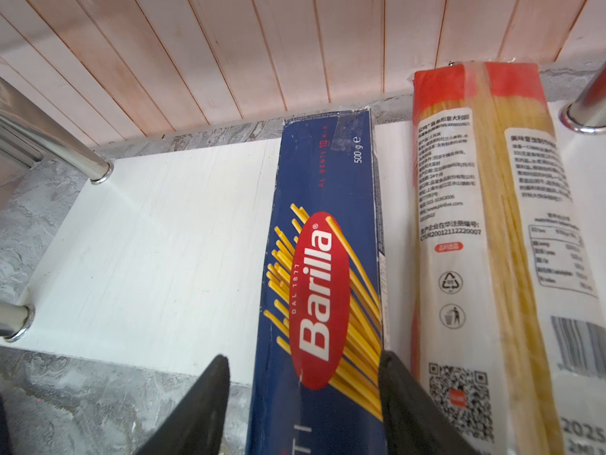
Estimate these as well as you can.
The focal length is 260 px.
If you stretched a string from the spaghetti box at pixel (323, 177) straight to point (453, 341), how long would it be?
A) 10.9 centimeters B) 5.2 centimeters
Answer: A
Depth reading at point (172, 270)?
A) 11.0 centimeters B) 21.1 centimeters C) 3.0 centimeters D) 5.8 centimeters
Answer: B
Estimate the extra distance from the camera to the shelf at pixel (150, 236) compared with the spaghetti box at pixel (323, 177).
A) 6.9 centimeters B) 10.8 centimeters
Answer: A
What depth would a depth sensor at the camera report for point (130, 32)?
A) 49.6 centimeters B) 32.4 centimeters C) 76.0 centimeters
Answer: B
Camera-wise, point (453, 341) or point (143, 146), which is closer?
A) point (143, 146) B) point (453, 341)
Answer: B
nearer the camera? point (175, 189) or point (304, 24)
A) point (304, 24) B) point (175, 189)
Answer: B
